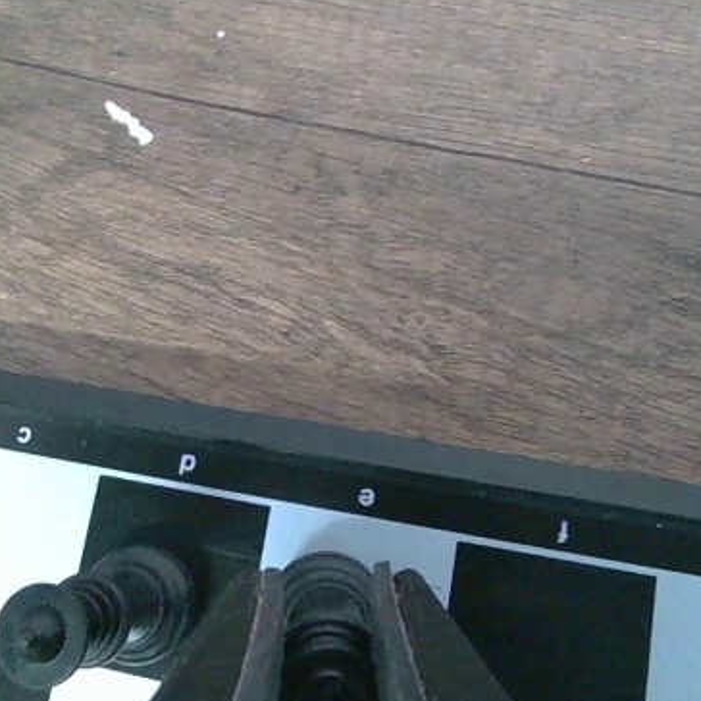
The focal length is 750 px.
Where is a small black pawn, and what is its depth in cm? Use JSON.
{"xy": [122, 613], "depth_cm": 10.3}
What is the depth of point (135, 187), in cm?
16.4
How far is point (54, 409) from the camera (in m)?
0.137
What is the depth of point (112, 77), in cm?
17.1
